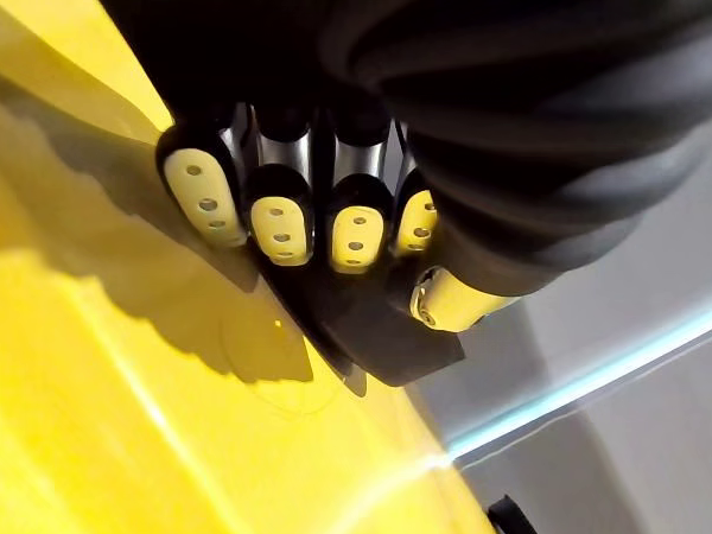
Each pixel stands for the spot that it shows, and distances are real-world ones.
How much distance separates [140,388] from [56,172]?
51 mm

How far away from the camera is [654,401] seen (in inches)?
31.75

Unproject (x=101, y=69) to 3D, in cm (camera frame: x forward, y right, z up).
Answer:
(11.7, -7.9, 6.1)

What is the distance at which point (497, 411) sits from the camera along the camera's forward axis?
0.818 m

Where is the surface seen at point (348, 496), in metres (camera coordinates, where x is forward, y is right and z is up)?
(0.109, -0.003, -0.072)

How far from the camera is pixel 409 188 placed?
3.37 inches

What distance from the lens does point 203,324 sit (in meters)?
0.087

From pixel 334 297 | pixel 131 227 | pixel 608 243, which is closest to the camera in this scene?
pixel 608 243

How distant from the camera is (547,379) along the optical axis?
81.0 centimetres

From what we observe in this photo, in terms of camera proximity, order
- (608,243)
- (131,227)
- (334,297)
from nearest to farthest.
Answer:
(608,243) < (131,227) < (334,297)

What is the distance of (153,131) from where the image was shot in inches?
4.72

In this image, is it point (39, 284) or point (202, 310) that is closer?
point (39, 284)

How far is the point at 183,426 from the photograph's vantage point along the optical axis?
6.3 cm

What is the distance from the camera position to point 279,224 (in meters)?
0.095

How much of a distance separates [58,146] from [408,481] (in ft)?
0.579

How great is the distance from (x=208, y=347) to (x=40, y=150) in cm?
5.4

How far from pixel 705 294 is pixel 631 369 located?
23.4cm

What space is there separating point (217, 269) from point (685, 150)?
0.104m

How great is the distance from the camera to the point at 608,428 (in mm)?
814

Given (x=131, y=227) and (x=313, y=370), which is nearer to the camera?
(x=131, y=227)

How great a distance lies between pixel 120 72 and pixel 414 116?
11.2 cm

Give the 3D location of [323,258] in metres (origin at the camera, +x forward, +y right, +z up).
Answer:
(0.112, -0.010, 0.003)

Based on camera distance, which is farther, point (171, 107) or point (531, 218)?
point (171, 107)
